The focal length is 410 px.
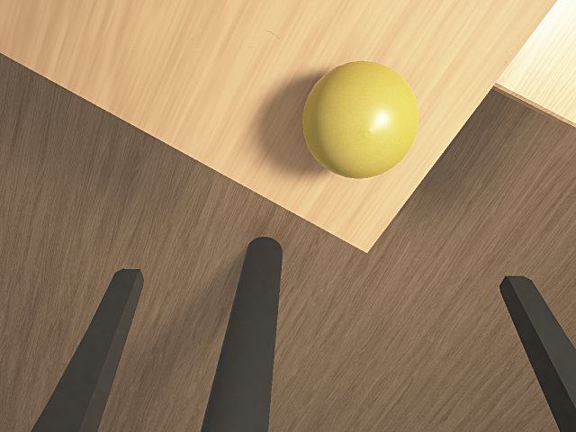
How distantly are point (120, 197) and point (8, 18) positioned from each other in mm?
752

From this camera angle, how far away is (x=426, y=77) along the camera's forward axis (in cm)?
26.3

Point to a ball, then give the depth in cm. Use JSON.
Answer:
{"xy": [360, 120], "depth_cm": 21.0}

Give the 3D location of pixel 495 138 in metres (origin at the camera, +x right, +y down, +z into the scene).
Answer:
(0.447, -0.168, 0.891)

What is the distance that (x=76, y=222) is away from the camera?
1.000m

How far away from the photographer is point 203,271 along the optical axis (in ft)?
3.426

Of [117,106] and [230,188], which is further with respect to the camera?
[230,188]

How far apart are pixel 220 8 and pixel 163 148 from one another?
711 millimetres

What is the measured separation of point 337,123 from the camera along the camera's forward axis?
0.702ft

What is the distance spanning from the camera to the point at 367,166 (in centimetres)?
22.5

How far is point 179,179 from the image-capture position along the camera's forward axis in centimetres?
94.8

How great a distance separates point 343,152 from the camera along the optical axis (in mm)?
220

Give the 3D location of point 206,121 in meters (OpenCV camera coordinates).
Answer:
(-0.055, -0.063, 0.278)

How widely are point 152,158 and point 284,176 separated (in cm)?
71.4

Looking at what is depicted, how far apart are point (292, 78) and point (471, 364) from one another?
44.30 inches

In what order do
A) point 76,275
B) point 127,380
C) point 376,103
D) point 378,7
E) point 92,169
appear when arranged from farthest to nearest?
point 127,380 > point 76,275 > point 92,169 > point 378,7 > point 376,103

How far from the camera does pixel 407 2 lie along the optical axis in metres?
0.247

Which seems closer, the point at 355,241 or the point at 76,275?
the point at 355,241
